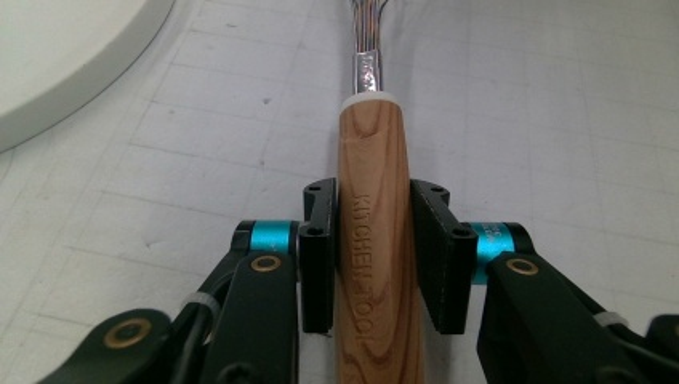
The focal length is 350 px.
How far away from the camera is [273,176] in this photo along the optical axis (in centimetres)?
12.0

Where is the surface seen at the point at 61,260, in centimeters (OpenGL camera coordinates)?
(-8.5, -2.1, -10.5)

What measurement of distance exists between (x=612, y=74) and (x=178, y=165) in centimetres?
17.9

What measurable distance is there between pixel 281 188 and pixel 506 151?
84 millimetres

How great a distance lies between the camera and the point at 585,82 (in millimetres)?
145

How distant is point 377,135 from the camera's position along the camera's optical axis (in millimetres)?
91

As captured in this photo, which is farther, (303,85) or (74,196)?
(303,85)

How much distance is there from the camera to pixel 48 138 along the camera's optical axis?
0.12m

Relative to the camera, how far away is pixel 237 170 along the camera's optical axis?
0.12m

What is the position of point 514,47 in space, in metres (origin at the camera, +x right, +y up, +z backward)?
(0.077, 0.064, -0.152)

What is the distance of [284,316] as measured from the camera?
0.175 feet

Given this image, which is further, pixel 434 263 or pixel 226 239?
pixel 226 239

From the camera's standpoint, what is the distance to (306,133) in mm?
128

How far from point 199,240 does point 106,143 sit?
5.3cm

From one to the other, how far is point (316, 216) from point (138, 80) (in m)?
0.11

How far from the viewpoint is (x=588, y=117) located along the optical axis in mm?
137

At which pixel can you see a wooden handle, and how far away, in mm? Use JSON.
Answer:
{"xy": [372, 192], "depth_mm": 85}

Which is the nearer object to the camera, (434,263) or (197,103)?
(434,263)
